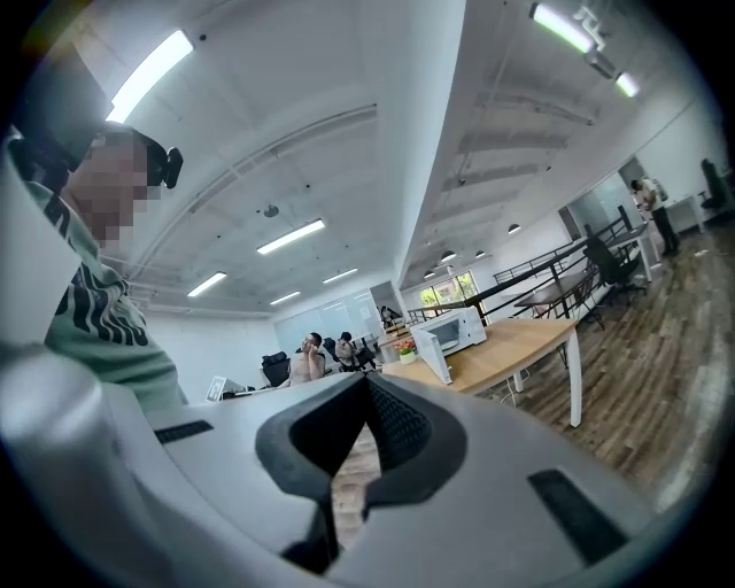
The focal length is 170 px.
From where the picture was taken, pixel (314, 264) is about 586.0 centimetres away.
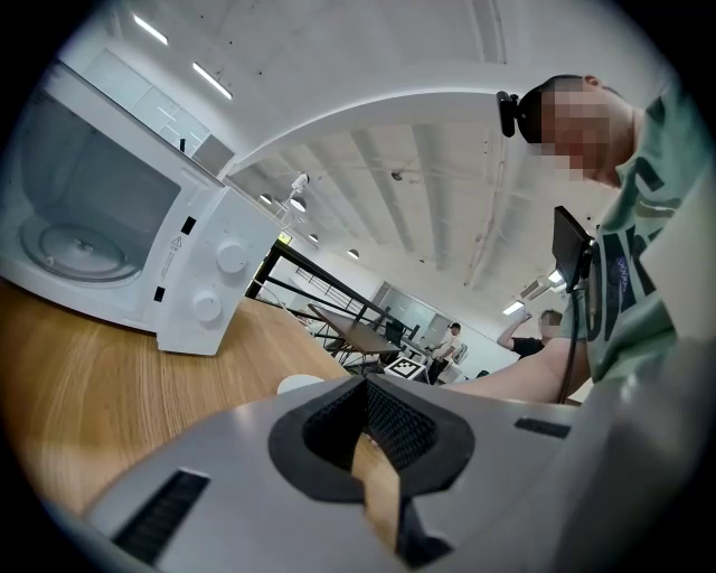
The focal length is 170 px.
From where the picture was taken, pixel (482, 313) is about 505.2 centimetres away.
